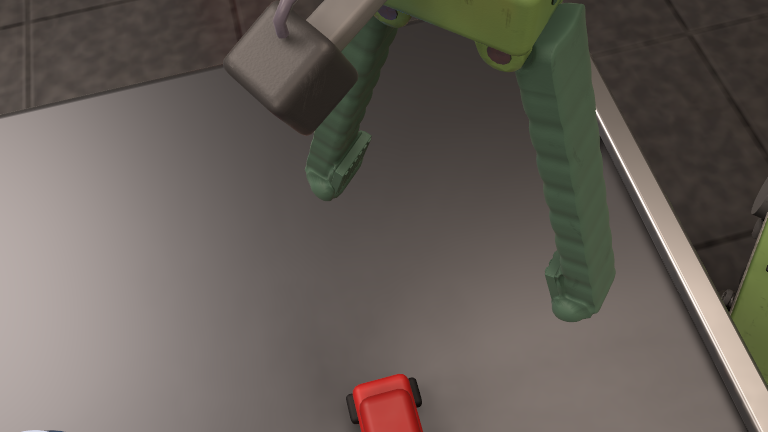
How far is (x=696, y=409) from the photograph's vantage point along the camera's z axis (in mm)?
616

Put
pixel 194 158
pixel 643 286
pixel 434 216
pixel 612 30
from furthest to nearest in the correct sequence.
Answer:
pixel 612 30 > pixel 194 158 > pixel 434 216 > pixel 643 286

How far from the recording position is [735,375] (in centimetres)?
61.0

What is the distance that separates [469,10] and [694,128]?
1.715 meters

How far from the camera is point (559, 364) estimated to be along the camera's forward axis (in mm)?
641

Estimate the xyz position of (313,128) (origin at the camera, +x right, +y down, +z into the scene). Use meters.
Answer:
(-0.020, -0.024, 0.192)

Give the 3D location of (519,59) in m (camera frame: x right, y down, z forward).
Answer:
(0.046, -0.053, 0.236)

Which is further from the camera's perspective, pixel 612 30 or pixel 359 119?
pixel 612 30

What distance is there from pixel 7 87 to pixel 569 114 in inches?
79.97

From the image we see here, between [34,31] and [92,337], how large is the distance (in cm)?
167.1

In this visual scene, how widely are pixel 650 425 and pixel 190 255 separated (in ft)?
1.544

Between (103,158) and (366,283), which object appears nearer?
(366,283)

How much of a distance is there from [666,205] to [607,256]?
0.377 metres

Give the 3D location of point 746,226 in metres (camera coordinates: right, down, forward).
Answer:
(0.845, 0.024, 1.610)

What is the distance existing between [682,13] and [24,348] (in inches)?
73.37

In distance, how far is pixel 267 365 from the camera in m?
0.654

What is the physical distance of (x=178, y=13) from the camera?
2028 millimetres

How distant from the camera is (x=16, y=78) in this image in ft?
6.362

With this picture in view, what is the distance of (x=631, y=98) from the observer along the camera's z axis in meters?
1.801

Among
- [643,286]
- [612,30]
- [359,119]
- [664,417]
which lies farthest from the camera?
[612,30]

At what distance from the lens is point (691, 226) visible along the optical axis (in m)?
1.617

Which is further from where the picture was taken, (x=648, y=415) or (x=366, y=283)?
(x=366, y=283)

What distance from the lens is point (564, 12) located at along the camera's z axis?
241 millimetres
